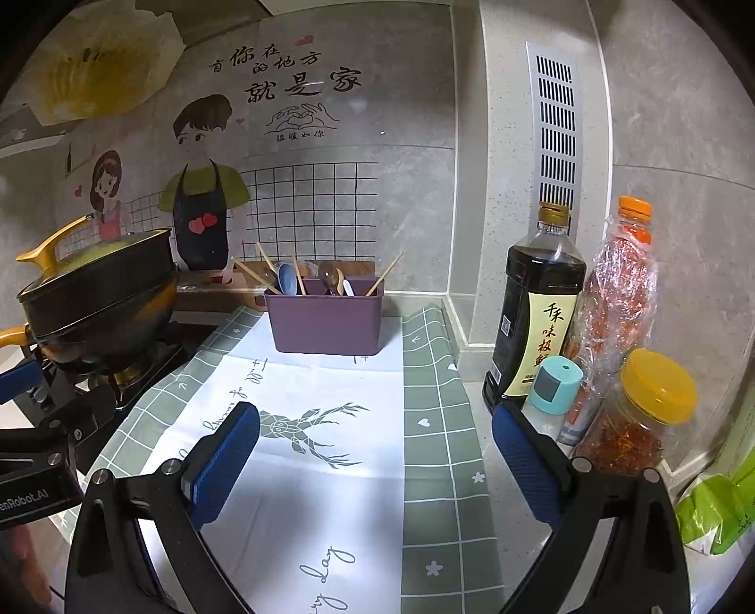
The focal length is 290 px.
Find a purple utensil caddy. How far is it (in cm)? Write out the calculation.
Position in the image: (318, 322)
Edge pixels: (269, 316), (381, 316)
Size in pixels = 381 - 269 = 112 px
Real size ≈ 18.1 cm
Distance from the camera = focal length × real size / size in pixels = 290 × 18.1 / 112 = 46.9 cm
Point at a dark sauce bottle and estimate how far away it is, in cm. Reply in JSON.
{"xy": [546, 269], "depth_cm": 24.8}
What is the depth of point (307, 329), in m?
0.45
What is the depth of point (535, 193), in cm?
29.8
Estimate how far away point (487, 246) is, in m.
0.34
